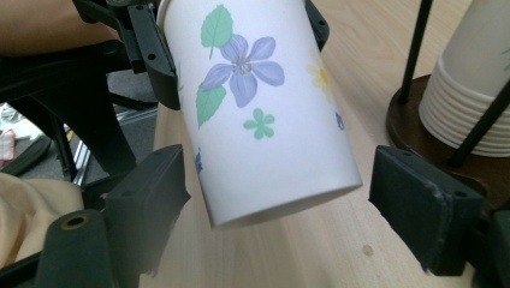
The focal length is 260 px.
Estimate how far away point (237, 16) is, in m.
0.084
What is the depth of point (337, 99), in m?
0.243
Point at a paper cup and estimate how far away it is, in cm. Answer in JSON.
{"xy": [274, 163], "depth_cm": 7.3}
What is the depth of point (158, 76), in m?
0.095
